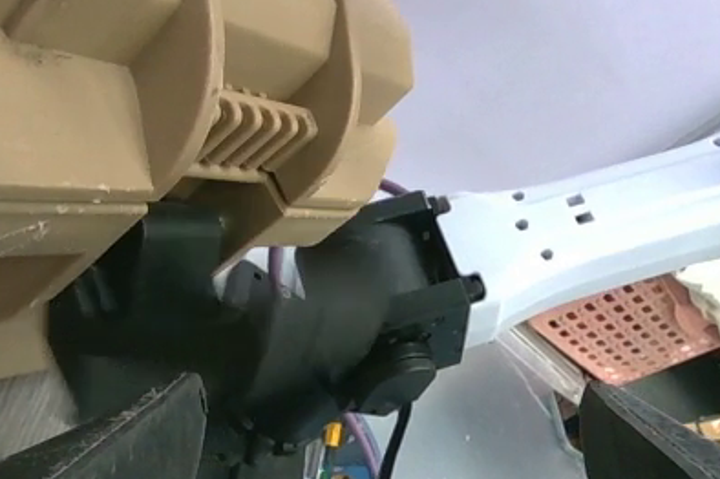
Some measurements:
> How far should you strafe to line up with the tan case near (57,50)?
Options: 63 mm to the right | 63 mm to the left
63 mm to the left
> What distance along the pointing axis separates the jaws from the tan case?
Options: 80 mm | 152 mm | 42 mm | 22 mm
42 mm
